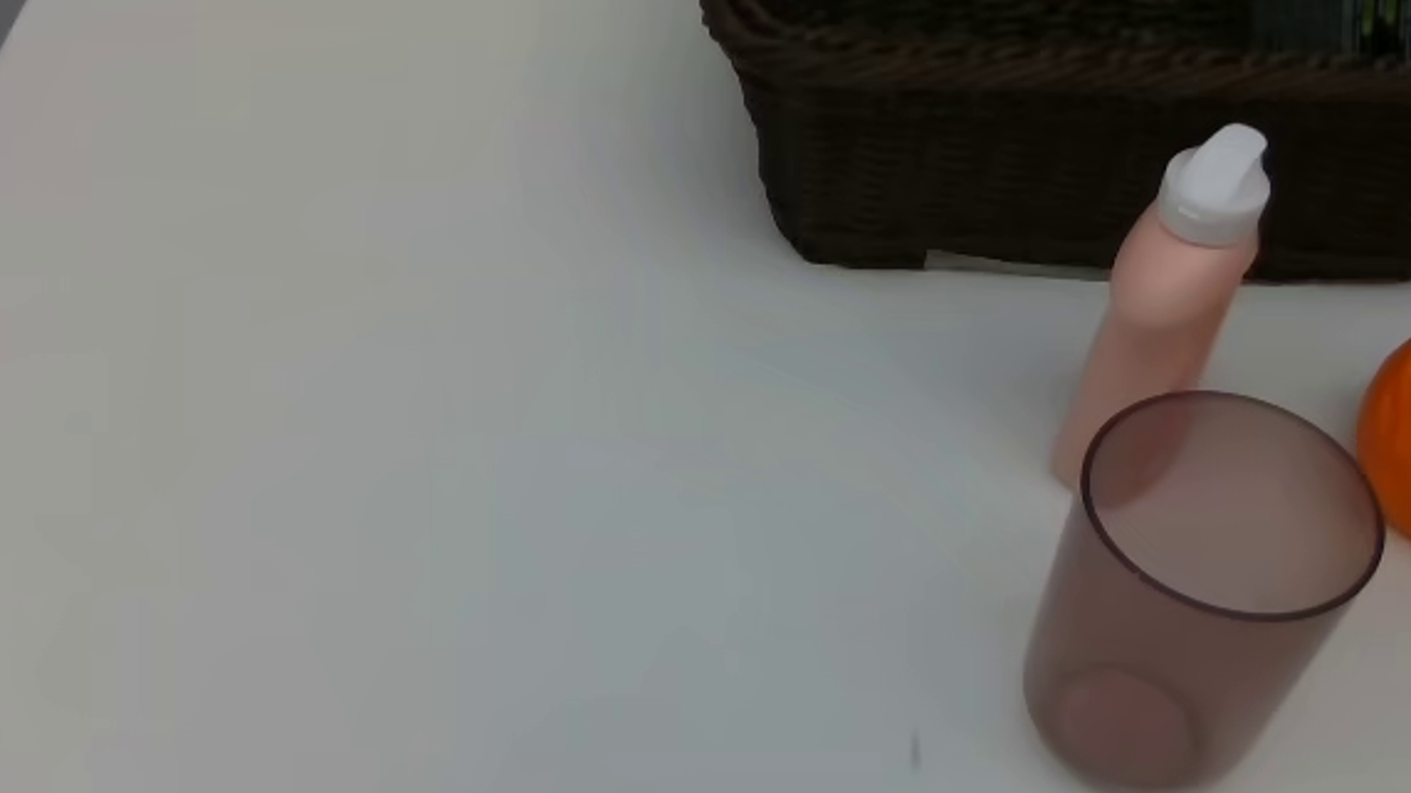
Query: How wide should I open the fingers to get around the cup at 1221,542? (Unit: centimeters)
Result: 6.5
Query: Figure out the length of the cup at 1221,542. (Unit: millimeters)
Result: 109
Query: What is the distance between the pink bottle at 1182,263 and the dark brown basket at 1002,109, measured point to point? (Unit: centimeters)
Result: 8.7
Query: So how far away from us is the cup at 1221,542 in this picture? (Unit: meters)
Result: 0.380
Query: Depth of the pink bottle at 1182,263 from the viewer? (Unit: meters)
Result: 0.403
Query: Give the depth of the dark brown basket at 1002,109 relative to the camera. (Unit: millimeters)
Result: 456
